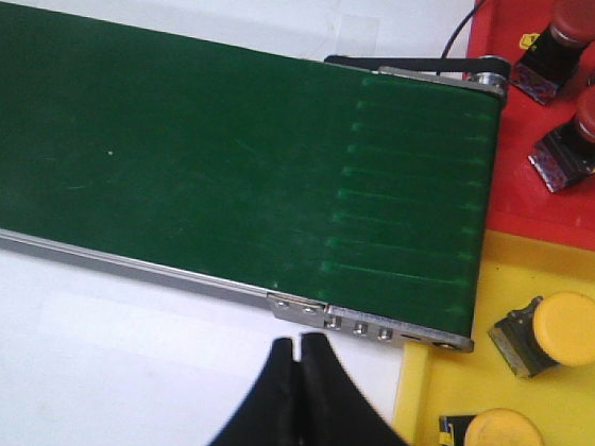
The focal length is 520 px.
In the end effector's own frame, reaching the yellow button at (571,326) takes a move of 13.7 cm to the right, 6.8 cm down and 13.8 cm forward.
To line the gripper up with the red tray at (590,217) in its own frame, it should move 19.8 cm to the right and 4.5 cm down.
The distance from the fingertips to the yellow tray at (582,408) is 28.4 cm.
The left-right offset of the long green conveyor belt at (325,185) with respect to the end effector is 1.3 cm to the right.
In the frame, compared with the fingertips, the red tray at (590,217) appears higher.
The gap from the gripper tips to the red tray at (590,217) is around 32.0 cm.
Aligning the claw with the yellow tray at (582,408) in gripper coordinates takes 17.4 cm to the right and 14.4 cm down.
